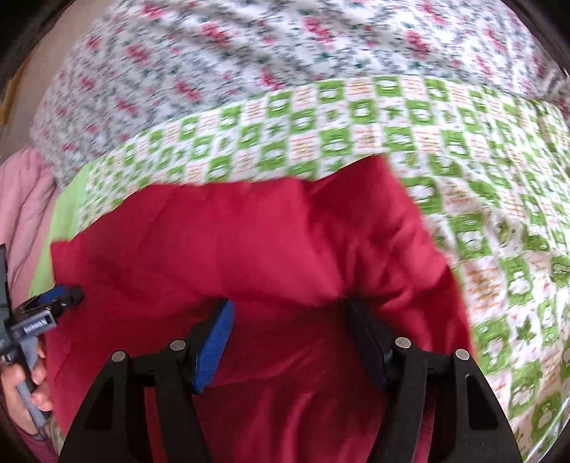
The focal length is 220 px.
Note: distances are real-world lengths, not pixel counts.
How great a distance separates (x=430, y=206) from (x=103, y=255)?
279mm

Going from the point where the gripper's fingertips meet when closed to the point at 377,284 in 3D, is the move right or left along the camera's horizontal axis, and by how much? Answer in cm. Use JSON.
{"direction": "right", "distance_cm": 4.2}

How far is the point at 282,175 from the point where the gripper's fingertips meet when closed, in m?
0.168

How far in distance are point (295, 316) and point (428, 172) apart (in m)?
0.188

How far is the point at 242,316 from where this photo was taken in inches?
4.47

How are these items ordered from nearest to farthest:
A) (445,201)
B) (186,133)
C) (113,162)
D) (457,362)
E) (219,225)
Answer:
(457,362) → (219,225) → (445,201) → (186,133) → (113,162)

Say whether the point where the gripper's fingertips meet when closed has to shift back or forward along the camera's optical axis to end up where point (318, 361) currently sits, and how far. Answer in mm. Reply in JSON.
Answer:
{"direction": "back", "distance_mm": 31}

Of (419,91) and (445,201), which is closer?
(445,201)

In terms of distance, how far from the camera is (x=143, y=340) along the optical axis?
0.098m

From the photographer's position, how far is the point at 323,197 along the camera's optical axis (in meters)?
0.119

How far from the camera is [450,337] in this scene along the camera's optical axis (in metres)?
0.077

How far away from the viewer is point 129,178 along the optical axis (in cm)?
33.2

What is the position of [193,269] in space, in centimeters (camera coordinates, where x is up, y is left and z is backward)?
(-1.4, 5.3, -11.3)

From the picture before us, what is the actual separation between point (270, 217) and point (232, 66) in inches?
11.75

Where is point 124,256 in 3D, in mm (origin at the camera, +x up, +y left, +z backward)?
(-9, 115, -122)

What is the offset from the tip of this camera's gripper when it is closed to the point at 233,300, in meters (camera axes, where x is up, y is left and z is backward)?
(0.007, 0.031, 0.016)

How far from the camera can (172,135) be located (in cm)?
31.2

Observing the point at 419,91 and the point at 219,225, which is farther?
the point at 419,91

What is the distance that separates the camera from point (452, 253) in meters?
0.139

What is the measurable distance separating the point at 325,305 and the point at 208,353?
0.063 metres

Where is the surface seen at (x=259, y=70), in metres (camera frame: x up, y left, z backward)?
(0.264, 0.044, -0.254)

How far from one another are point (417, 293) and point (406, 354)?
0.041 m

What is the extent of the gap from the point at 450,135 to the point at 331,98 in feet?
0.548

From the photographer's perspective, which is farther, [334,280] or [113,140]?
[113,140]

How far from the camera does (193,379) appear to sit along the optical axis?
5.7 cm

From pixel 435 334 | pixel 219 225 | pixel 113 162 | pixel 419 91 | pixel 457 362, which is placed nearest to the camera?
pixel 457 362

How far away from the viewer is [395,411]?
1.62 inches
